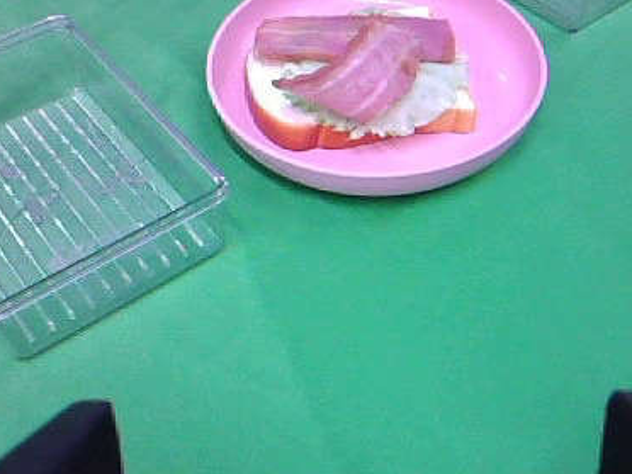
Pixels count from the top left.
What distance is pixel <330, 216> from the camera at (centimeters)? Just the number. 47.9
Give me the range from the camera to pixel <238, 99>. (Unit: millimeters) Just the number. 526
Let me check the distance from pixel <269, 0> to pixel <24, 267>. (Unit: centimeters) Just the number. 24.0
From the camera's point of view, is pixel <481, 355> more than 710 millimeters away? no
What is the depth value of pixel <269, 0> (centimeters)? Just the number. 56.8
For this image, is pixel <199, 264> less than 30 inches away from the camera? yes
